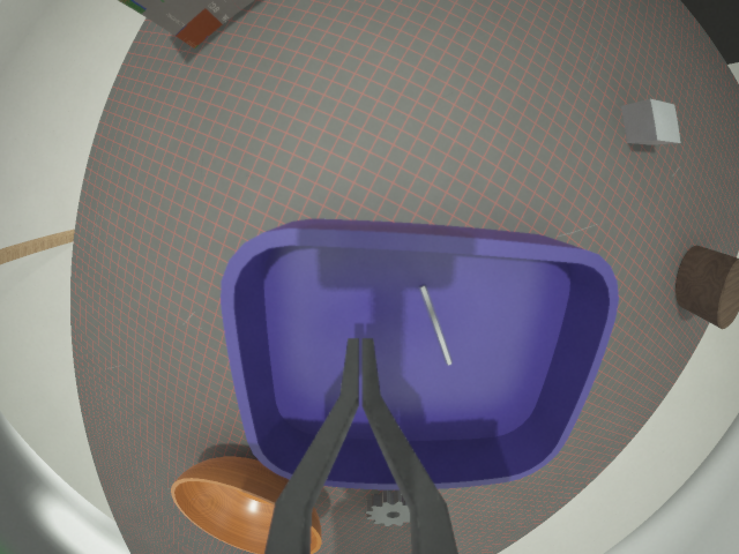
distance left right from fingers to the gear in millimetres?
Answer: Right 16 millimetres
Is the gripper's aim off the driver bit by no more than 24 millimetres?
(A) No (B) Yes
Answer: A
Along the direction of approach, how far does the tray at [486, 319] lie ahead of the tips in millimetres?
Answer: 24 millimetres
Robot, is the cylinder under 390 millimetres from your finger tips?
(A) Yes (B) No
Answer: A
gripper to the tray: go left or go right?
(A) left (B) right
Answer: B
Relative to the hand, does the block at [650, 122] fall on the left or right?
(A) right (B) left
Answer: A
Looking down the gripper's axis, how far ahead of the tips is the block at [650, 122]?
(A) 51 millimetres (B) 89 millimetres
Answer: A
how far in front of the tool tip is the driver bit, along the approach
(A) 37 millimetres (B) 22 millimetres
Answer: B
